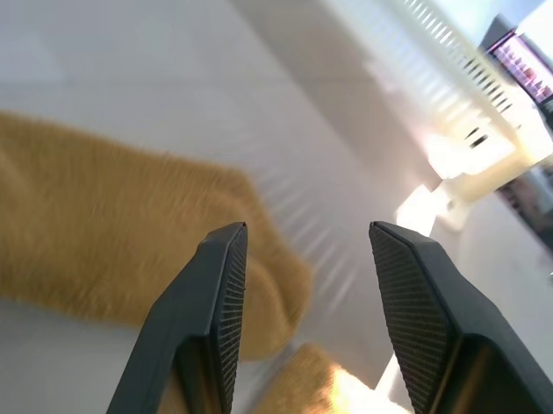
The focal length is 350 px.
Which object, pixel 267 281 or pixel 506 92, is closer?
pixel 267 281

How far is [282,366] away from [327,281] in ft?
0.189

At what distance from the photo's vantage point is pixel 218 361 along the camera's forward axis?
0.063 metres

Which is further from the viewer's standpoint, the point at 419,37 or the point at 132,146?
the point at 419,37

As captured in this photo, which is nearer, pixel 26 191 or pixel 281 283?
pixel 26 191

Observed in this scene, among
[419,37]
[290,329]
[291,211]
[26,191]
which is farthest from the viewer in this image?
[419,37]

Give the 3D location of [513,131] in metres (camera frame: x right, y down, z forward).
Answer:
(0.164, -0.053, 0.236)

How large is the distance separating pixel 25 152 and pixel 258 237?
10.3 centimetres

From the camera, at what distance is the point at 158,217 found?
0.137m

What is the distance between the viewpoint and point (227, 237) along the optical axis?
8.8 cm

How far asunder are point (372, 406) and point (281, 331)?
55 millimetres

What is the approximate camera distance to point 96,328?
4.27 inches

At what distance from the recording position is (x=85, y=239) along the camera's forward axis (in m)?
0.115

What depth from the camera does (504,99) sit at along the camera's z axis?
235 millimetres

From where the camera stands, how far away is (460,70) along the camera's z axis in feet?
0.802

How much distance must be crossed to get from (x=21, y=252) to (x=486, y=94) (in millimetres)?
279

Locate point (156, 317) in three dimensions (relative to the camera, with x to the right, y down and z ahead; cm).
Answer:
(-2.2, 2.1, 6.3)

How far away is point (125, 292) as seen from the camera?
0.113 meters

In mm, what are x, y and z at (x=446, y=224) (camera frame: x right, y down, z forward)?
(162, 16, 326)

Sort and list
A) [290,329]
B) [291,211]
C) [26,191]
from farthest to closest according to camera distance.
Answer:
[291,211]
[290,329]
[26,191]

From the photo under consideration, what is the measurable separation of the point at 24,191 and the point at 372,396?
0.167 metres

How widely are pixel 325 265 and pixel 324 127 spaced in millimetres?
147

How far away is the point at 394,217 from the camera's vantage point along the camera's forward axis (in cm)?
28.1
